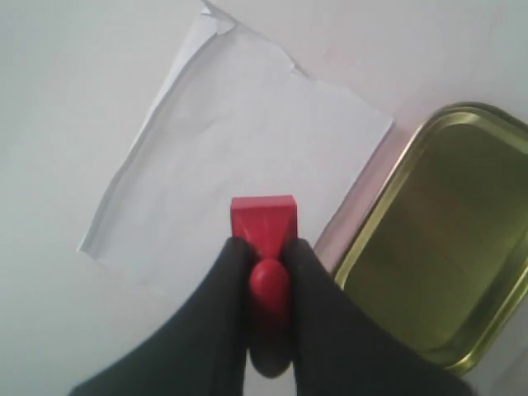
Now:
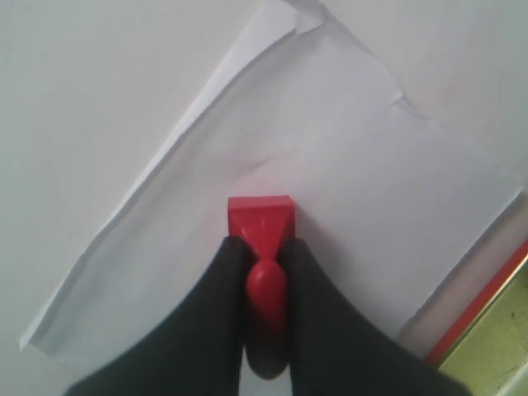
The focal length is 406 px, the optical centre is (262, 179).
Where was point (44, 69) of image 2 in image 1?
[106, 114]
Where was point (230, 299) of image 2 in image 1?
on the gripper
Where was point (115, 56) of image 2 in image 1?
[139, 104]
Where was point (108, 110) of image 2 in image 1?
[137, 131]
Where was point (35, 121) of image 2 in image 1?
[103, 140]
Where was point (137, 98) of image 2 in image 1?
[151, 123]
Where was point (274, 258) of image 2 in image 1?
moved
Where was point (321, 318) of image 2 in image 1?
on the gripper
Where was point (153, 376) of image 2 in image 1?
on the gripper
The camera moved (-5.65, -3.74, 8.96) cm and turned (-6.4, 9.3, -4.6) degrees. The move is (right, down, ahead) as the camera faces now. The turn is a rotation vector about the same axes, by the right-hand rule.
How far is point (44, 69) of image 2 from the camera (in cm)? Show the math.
Match in image 1: (106, 114)
Lens distortion: small
Without the rotation = (106, 114) rotated by (6.4, -9.3, 4.6) degrees = (27, 42)
Disparity in y = 42 - 69 = -27 px
Pixels from centre = 42 - 179 = -137 px
Depth = (focal length · move down - pixels from centre · move ahead) / disparity = (406 · (-3.74) - (-137) · 8.96) / (-27) = (-1518.44 - (-1227.52)) / (-27) = -290.92 / (-27) = 10.8 cm
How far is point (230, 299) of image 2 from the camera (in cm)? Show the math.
Match in image 1: it moves with the camera, so can't triangulate
Depth ≈ 8.8 cm
